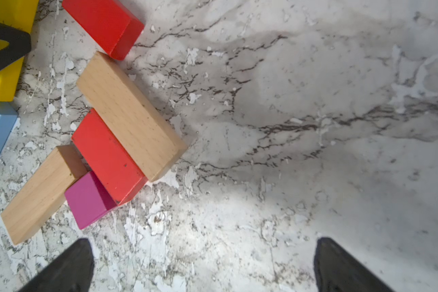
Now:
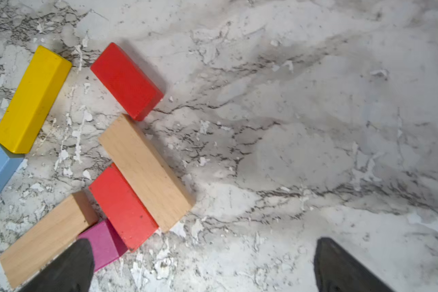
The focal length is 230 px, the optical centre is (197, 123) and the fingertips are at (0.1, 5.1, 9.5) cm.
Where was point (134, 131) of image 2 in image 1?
[112, 70]
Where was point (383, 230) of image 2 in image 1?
out of view
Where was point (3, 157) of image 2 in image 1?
out of view
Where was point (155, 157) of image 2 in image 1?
[136, 97]
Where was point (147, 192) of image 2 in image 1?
[129, 137]
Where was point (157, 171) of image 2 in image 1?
[138, 112]
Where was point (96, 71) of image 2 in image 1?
[68, 8]
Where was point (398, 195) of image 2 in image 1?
out of view
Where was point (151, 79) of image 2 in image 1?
[129, 9]
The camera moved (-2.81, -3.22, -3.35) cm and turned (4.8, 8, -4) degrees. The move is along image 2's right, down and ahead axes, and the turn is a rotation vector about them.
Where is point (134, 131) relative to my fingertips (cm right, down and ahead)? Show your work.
Match in image 1: (112, 70)
Lens distortion: small
With the camera's turn undone = (112, 70) rotated by (-4.8, -8, 4) degrees = (79, 80)
Shift in x = 79 - 134 = -55 px
Pixels from centre = 79 - 197 = -118 px
Depth = (focal length * move right - pixels from centre * move ahead) / shift = (230 * (-2.81) - (-118) * (-3.35)) / (-55) = (-646.3 - 395.3) / (-55) = -1041.6 / (-55) = 18.9 cm
Right of the camera = (x - centre x) * depth / focal length = (134 - 197) * 18.9 / 230 = -5.2 cm
Down from the camera = (y - centre y) * depth / focal length = (131 - 123) * 18.9 / 230 = 0.7 cm
From the fingertips = (right, down, depth) - fingertips = (-5.2, 0.7, 18.9) - (0.1, 5.1, 9.5) = (-5.3, -4.4, 9.4) cm
If I closed now, would that point be between the fingertips? no
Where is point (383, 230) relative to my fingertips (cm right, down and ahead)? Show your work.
Match in image 1: out of view, so can't triangulate
Depth by eye ≈ 15.5 cm
Right of the camera ≈ 12.6 cm
Down from the camera ≈ 6.8 cm
From the fingertips = (right, down, depth) - fingertips = (12.6, 6.8, 15.5) - (0.1, 5.1, 9.5) = (12.5, 1.7, 6.0) cm
If I closed now, would that point be between the fingertips? no
